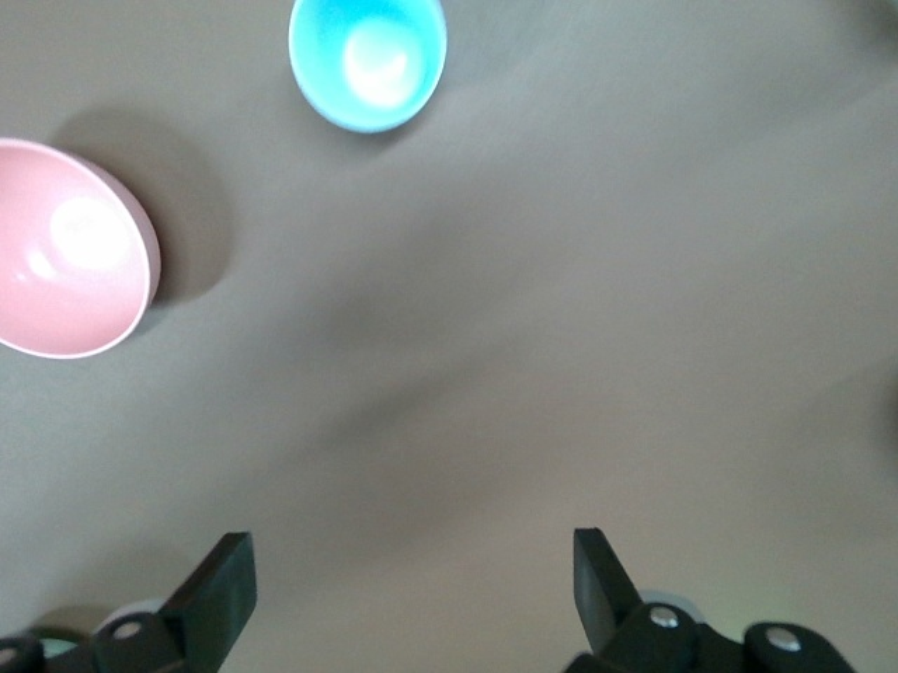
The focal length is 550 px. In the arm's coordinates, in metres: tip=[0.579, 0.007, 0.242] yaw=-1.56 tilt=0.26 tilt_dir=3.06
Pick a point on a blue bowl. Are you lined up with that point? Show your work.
Blue bowl: pixel (366, 56)
Where the gripper would land: (441, 297)
Gap right in the picture ≈ -0.043 m
Gap up in the picture ≈ 0.156 m
Picture right, in the arm's axes = (cos(yaw), sin(yaw)) = (cos(-1.56), sin(-1.56)) = (0.011, -1.000)
Picture up, in the arm's axes = (-sin(yaw), cos(yaw)) = (1.000, 0.011)
Move = gap right × picture right + gap up × picture up = -0.043 × (0.011, -1.000) + 0.156 × (1.000, 0.011) = (0.156, 0.045) m
New position = tip + move = (0.579, 0.007) + (0.156, 0.045) = (0.735, 0.052) m
Length of the move = √(0.156² + 0.045²) = 0.162 m
Lined up (within 0.02 m)? 0.162 ≥ 0.02, so no
